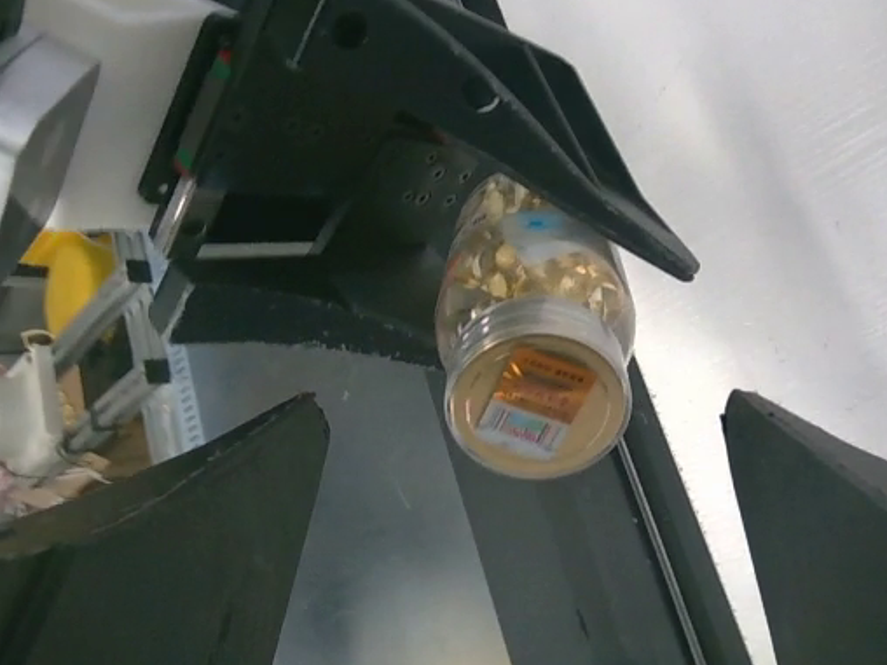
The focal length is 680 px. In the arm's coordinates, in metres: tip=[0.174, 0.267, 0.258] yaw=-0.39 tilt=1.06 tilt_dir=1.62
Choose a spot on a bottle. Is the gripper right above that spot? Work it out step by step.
Bottle: pixel (536, 311)
Where the gripper would land: (526, 405)
Error right in the image ≈ 0.006 m
Error up in the image ≈ 0.021 m
Image right, in the arm's axes = (cos(yaw), sin(yaw)) = (cos(-0.39), sin(-0.39)) = (0.925, -0.380)
Image up, in the arm's axes = (-sin(yaw), cos(yaw)) = (0.380, 0.925)
Move = error right * image right + error up * image up = 0.006 * (0.925, -0.380) + 0.021 * (0.380, 0.925) = (0.014, 0.017) m
Goal = tip + move = (0.174, 0.267) + (0.014, 0.017) = (0.188, 0.284) m
Length of the move = sqrt(0.014^2 + 0.017^2) = 0.022 m
Lined up (within 0.02 m)? 0.022 >= 0.02, so no
